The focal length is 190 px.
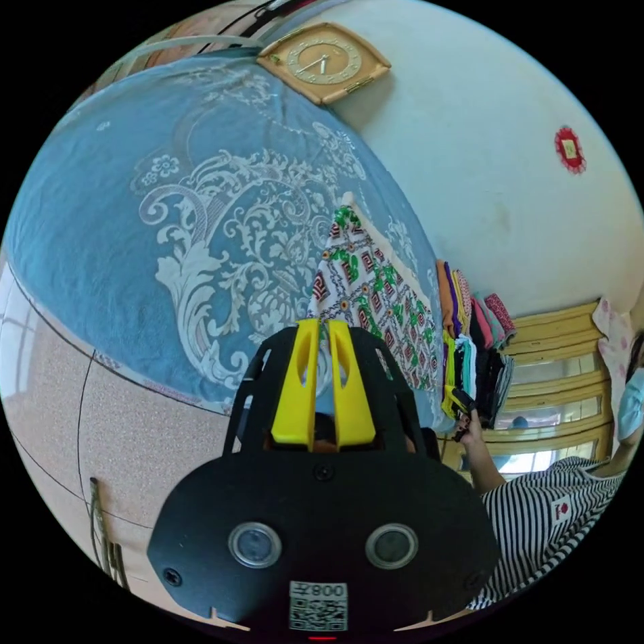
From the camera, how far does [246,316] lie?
0.24 m

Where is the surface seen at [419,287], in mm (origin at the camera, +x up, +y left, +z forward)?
(148, -416, 746)

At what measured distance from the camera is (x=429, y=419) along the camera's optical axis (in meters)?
0.68

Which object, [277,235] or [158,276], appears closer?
[158,276]

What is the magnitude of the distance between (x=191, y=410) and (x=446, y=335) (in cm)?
141.4

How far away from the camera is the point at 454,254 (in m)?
1.22

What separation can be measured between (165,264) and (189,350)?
10.7 centimetres

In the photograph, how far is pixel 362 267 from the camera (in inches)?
17.79

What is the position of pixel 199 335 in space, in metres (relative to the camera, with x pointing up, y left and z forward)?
(-0.015, 0.141, 0.193)

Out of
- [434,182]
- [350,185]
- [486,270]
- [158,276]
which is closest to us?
[158,276]

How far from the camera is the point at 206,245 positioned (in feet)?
0.70

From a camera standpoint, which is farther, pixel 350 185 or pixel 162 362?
pixel 350 185

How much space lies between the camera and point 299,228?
0.34 meters

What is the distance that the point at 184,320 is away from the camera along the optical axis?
182 mm

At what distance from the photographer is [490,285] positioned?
132.8cm

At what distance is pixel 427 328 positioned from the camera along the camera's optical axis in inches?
29.18

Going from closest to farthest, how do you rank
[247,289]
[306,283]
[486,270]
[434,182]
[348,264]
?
[247,289], [306,283], [348,264], [434,182], [486,270]

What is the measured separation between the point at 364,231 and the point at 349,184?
0.20 m

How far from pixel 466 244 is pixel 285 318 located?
1512mm

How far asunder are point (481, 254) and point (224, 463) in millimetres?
1762

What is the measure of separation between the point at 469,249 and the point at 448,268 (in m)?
0.30

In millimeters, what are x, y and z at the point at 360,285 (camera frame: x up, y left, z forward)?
(86, -90, 431)

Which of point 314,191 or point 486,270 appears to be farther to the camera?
point 486,270
